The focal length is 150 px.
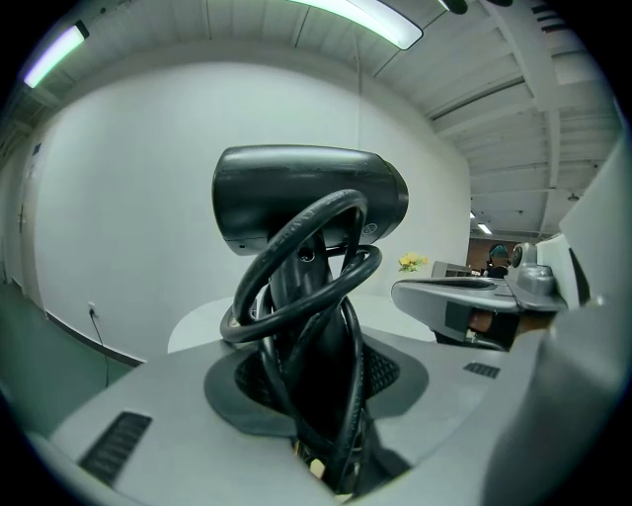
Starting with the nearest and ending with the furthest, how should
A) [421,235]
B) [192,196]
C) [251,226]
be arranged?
[251,226] < [192,196] < [421,235]

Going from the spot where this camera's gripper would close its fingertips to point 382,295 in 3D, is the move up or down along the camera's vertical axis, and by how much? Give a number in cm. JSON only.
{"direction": "down", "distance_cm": 24.1}

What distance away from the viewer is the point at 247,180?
7.6cm

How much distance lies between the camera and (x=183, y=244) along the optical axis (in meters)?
0.602

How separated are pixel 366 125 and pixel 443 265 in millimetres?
1320

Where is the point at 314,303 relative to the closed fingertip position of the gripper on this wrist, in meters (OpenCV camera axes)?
(-0.008, -0.030, -0.042)

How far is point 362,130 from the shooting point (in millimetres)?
815

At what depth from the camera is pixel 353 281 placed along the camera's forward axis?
2.90 inches

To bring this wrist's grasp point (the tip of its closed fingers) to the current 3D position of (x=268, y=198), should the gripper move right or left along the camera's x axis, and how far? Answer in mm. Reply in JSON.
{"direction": "left", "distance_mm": 35}

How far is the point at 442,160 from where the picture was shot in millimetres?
1105

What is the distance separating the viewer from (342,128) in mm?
772

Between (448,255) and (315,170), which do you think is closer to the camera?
(315,170)

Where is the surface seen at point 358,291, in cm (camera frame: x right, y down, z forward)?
(28.6, 23.9, 93.9)

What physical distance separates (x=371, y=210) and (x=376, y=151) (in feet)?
3.562

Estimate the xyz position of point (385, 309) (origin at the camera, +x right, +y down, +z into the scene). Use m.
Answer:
(0.358, 0.281, 0.693)

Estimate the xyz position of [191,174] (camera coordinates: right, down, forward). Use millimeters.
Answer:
(-620, -401, 568)

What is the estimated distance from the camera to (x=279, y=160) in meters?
0.080

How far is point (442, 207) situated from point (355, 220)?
65.57 inches

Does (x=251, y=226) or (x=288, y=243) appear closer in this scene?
(x=288, y=243)

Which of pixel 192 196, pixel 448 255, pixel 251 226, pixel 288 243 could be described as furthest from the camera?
pixel 448 255

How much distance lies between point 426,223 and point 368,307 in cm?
93.0

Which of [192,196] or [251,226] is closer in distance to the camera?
[251,226]

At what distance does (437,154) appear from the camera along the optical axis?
1074 millimetres

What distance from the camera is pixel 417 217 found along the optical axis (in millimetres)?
1038

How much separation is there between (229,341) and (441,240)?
1.709 m

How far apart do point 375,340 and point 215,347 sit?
0.299ft

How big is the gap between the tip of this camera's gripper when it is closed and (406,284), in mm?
86
